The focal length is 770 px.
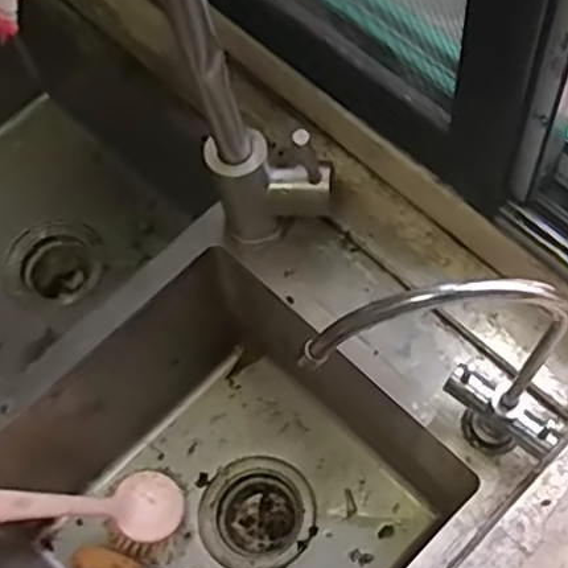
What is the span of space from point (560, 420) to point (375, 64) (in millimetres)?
291

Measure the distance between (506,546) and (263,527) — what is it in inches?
12.50

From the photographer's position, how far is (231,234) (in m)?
0.654

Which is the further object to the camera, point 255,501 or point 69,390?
point 255,501

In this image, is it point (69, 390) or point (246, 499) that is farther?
point (246, 499)

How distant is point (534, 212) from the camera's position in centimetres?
56.1

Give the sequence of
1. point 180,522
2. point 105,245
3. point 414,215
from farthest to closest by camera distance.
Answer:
point 105,245, point 180,522, point 414,215

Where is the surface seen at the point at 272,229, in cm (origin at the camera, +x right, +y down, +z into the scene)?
(-0.8, -4.3, 62.8)

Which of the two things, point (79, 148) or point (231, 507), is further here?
point (79, 148)

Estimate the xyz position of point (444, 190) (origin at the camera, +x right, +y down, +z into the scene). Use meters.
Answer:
(0.124, -0.071, 0.593)

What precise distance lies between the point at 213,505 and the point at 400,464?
19.2cm

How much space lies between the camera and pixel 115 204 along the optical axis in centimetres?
96.2

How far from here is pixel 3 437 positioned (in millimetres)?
612

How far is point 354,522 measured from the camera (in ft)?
2.322

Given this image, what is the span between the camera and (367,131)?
62.2 cm

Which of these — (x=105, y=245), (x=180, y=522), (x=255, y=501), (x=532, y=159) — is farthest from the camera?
(x=105, y=245)

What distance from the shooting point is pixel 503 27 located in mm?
420

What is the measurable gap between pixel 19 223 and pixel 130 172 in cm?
15.2

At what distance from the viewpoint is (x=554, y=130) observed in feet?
1.608

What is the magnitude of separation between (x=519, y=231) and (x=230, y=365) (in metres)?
0.348

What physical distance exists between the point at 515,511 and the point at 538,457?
0.157 feet

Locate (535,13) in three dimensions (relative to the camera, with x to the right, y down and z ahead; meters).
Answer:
(0.128, -0.136, 0.395)

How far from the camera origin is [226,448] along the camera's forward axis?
755mm
